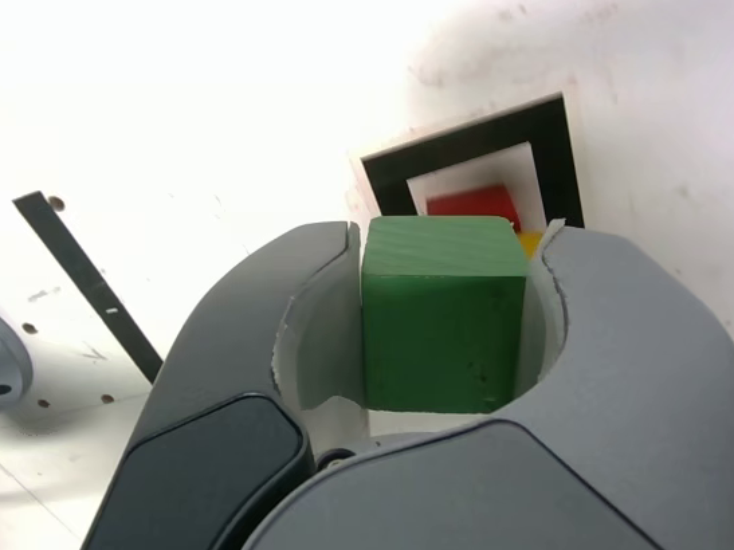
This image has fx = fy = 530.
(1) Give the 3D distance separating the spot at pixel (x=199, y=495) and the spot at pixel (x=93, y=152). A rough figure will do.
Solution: 0.25 m
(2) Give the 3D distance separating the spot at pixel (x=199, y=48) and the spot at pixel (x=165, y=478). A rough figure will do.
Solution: 0.22 m
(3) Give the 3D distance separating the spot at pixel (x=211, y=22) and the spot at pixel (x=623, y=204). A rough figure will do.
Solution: 0.22 m
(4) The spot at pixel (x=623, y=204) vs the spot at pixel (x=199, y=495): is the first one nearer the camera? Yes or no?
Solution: no
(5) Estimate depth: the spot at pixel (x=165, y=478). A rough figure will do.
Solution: 0.06 m
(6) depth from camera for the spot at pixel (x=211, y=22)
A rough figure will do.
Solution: 0.23 m
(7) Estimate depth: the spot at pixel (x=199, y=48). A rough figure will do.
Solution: 0.24 m
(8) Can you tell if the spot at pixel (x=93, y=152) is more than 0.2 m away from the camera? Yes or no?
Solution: yes
